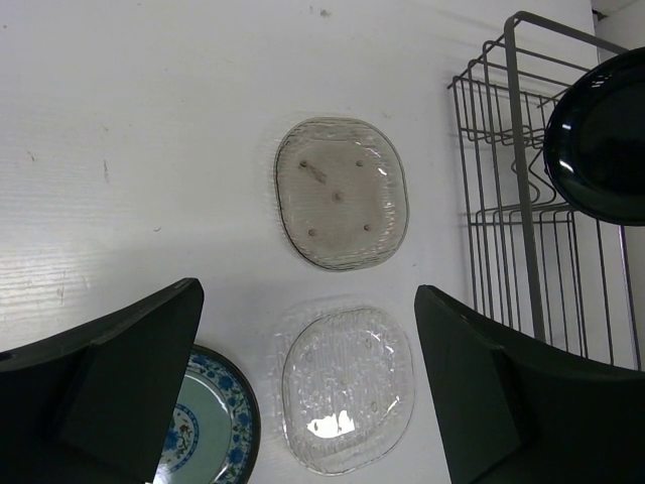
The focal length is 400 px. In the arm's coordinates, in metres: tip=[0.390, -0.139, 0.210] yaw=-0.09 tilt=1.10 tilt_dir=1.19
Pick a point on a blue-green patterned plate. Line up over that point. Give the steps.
Blue-green patterned plate: pixel (212, 444)
Where the gripper would land: (198, 295)
Gap right in the image ≈ 0.015 m
Gap up in the image ≈ -0.116 m
Image right, in the arm's axes = (cos(yaw), sin(yaw)) = (cos(-0.09), sin(-0.09)) = (0.996, -0.090)
Image up, in the arm's axes = (-sin(yaw), cos(yaw)) = (0.090, 0.996)
Move = gap right × image right + gap up × image up = 0.015 × (0.996, -0.090) + (-0.116) × (0.090, 0.996) = (0.005, -0.117) m
Goal = tip + move = (0.390, -0.139) + (0.005, -0.117) = (0.395, -0.256) m
Length of the move = √(0.005² + (-0.117)²) = 0.117 m
Lined up before moving (within 0.02 m)? 0.117 ≥ 0.02, so no
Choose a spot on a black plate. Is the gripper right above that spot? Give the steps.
Black plate: pixel (595, 141)
Where the gripper would land: (198, 295)
Gap right in the image ≈ 0.333 m
Gap up in the image ≈ 0.148 m
Image right, in the arm's axes = (cos(yaw), sin(yaw)) = (cos(-0.09), sin(-0.09)) = (0.996, -0.090)
Image up, in the arm's axes = (-sin(yaw), cos(yaw)) = (0.090, 0.996)
Move = gap right × image right + gap up × image up = 0.333 × (0.996, -0.090) + 0.148 × (0.090, 0.996) = (0.345, 0.117) m
Goal = tip + move = (0.390, -0.139) + (0.345, 0.117) = (0.735, -0.022) m
Length of the move = √(0.345² + 0.117²) = 0.364 m
Lined up (within 0.02 m)? 0.364 ≥ 0.02, so no
